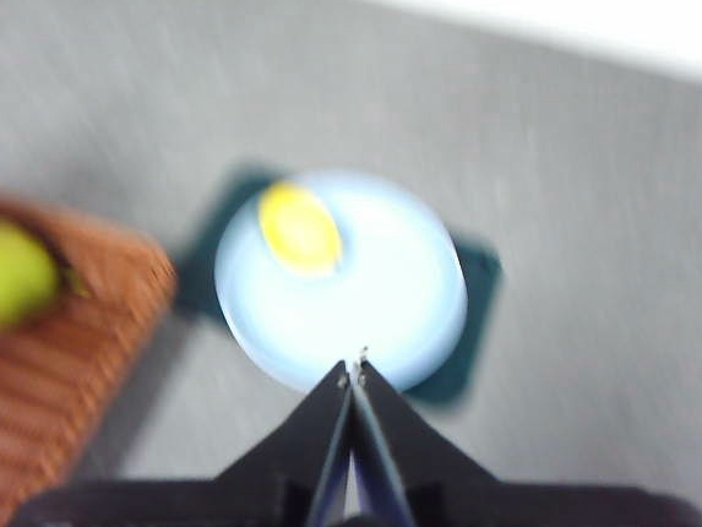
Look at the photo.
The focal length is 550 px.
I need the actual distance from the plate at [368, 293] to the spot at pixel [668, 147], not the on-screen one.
It's about 14.4 in.
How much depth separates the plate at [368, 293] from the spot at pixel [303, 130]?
Approximately 4.4 in.
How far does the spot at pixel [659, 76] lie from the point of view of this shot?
That's 24.9 in.
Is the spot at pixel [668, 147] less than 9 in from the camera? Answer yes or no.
no
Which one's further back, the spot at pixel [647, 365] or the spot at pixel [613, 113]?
That's the spot at pixel [613, 113].
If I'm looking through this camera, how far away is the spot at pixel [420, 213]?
Close to 19.0 in.
